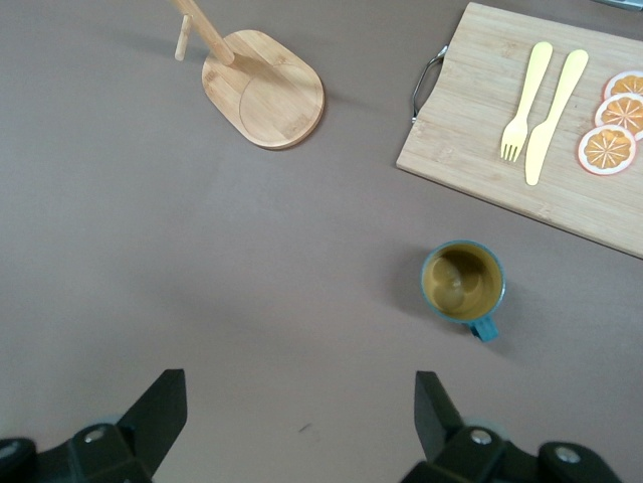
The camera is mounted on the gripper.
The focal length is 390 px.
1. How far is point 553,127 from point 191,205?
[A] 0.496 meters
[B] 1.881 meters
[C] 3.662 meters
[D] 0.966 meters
A
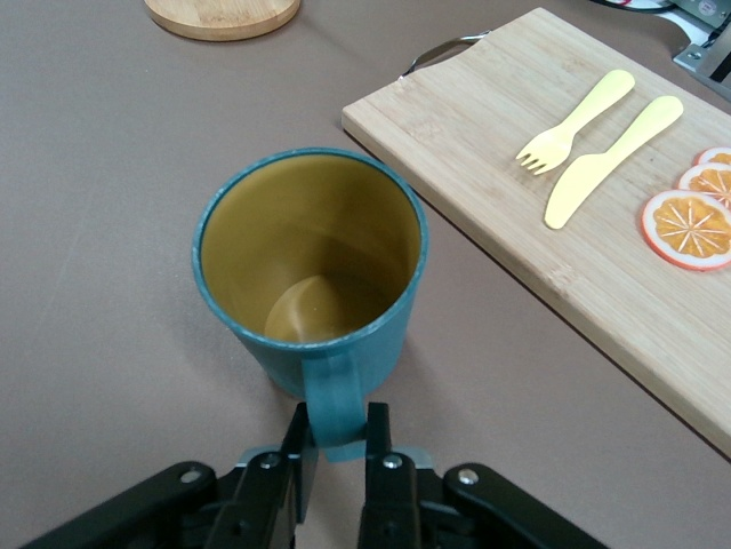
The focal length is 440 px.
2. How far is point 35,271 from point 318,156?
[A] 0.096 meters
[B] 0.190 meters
B
